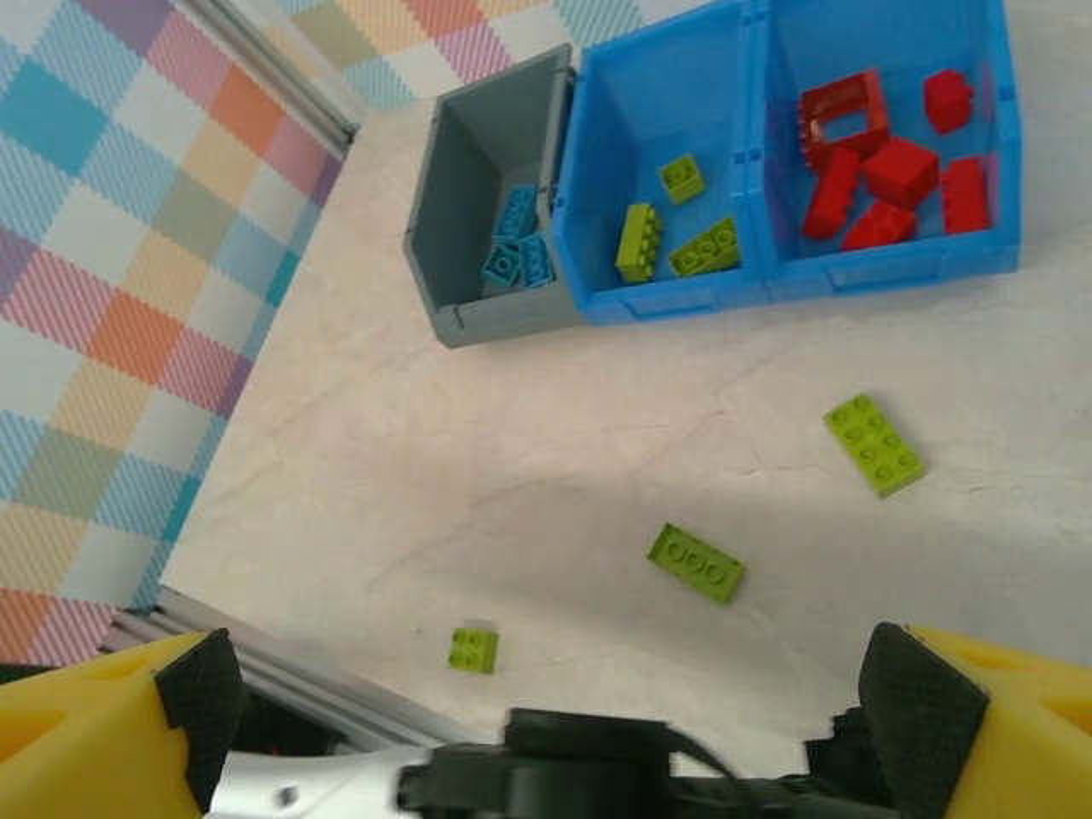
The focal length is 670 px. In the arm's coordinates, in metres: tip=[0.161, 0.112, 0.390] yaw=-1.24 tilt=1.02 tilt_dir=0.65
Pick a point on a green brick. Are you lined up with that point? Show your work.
Green brick: pixel (889, 464)
Spot straight below the gripper: (847, 734)
Gap right in the picture: about 0.058 m
Gap up in the picture: about 0.153 m
Picture right, in the arm's axes = (cos(yaw), sin(yaw)) = (cos(-1.24), sin(-1.24)) = (0.325, -0.946)
Picture up, in the arm's axes = (-sin(yaw), cos(yaw)) = (0.946, 0.325)
Move = gap right * picture right + gap up * picture up = 0.058 * (0.325, -0.946) + 0.153 * (0.946, 0.325) = (0.164, -0.005) m
Target = tip + move = (0.161, 0.112) + (0.164, -0.005) = (0.325, 0.107) m
Distance to move = sqrt(0.164^2 + (-0.005)^2) = 0.164 m
Lined up (within 0.02 m)? 0.164 >= 0.02, so no
